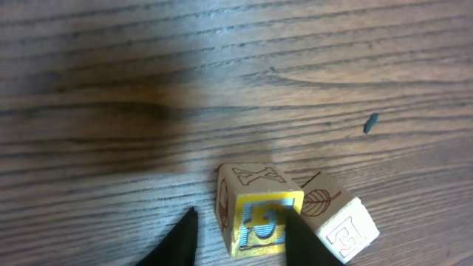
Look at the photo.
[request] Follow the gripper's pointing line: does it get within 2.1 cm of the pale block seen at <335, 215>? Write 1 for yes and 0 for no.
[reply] 0
